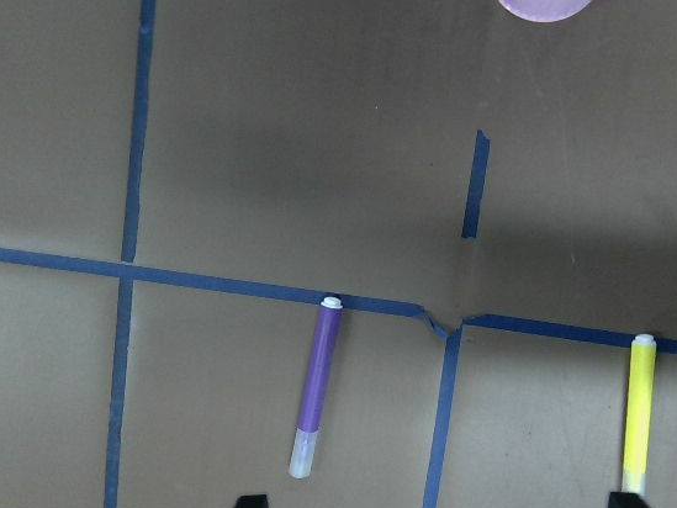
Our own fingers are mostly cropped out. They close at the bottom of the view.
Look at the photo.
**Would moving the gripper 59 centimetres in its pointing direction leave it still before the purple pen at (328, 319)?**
No

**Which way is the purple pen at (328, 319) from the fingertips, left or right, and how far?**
Left: 6.0 centimetres

